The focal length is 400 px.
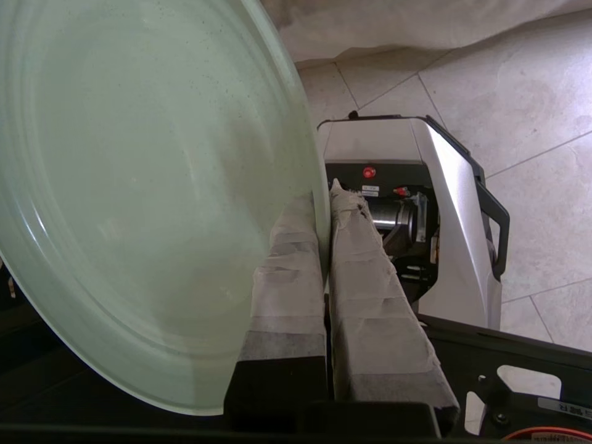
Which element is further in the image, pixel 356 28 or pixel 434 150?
pixel 434 150

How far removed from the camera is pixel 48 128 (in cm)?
18.8

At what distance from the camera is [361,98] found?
1.120 m

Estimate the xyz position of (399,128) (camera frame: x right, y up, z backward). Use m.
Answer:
(0.220, 0.198, -0.843)

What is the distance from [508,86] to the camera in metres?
0.941

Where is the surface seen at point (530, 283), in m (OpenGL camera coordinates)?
(0.610, -0.162, -1.025)

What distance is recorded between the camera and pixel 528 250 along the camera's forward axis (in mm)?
1010

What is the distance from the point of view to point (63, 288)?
206 mm

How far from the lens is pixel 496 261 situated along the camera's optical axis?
86.9 centimetres

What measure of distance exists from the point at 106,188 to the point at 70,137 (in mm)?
30

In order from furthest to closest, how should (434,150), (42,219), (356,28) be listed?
(434,150), (356,28), (42,219)

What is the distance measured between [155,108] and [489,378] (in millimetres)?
248

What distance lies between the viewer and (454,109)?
1.012m

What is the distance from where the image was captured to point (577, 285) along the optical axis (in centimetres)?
97.4

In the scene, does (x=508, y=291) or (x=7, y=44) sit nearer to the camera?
(x=7, y=44)

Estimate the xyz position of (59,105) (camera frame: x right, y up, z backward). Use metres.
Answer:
(-0.111, 0.055, -0.183)

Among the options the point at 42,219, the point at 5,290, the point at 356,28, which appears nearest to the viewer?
the point at 42,219

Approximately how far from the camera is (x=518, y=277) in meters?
1.034

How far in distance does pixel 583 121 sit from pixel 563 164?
0.102 meters

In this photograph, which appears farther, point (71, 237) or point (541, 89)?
point (541, 89)

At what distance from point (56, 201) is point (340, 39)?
2.110 ft

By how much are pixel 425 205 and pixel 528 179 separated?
0.263m

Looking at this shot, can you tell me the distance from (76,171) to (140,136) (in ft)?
0.139
